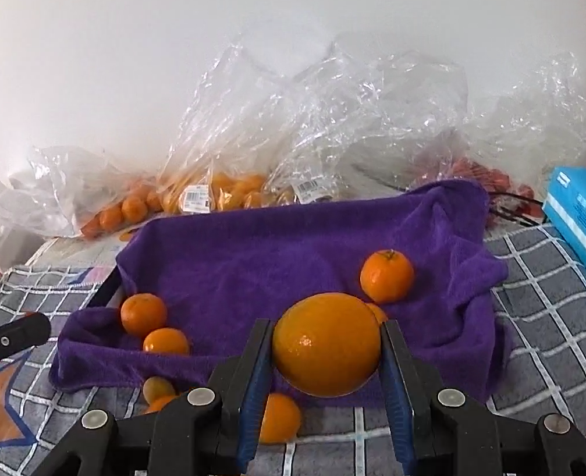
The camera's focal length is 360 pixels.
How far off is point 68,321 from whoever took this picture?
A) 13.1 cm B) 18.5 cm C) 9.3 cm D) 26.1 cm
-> D
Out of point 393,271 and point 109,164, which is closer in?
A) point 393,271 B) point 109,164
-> A
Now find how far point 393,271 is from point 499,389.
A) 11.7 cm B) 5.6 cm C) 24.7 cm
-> A
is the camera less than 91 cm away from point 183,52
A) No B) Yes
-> B
